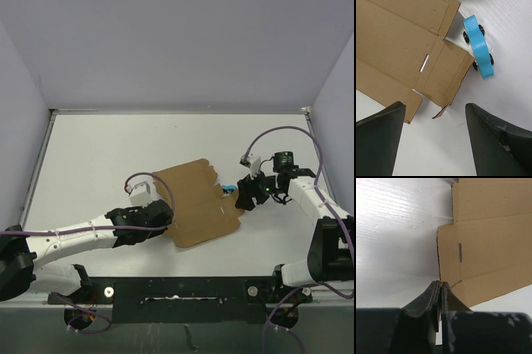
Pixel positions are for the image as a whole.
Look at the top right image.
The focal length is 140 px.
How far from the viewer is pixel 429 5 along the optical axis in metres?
0.199

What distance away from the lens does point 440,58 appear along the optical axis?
211 millimetres

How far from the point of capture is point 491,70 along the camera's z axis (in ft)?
0.590

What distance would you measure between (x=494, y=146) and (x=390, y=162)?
0.247ft

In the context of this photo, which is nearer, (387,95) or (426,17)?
(426,17)

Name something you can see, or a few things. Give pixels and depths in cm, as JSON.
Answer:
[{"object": "blue toy car", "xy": [479, 45], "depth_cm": 15.9}]

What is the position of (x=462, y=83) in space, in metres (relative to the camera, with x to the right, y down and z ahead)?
(0.026, -0.007, 0.211)

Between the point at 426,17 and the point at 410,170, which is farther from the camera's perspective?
the point at 410,170

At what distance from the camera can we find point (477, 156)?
10.7 centimetres

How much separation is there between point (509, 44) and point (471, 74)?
6.2 cm

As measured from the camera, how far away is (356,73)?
24.3cm

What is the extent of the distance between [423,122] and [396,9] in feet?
0.600

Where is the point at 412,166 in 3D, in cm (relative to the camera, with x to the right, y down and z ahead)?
(-5.7, 14.2, 25.7)

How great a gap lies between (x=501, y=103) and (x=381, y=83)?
188 mm

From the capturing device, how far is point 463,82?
210 millimetres

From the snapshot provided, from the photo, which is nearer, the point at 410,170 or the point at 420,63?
the point at 420,63

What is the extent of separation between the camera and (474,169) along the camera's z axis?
0.755ft

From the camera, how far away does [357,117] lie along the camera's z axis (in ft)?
0.875
